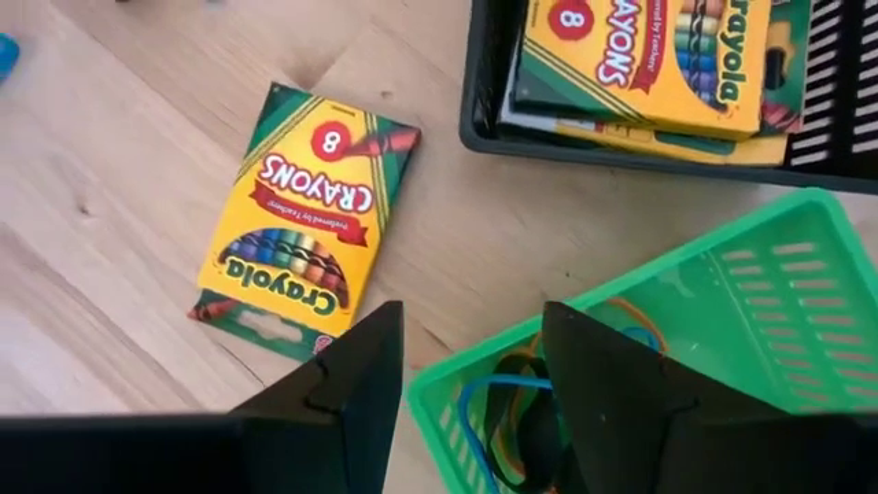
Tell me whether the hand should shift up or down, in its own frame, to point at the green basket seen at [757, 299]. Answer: down
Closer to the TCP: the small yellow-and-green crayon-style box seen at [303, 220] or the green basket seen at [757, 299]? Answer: the small yellow-and-green crayon-style box
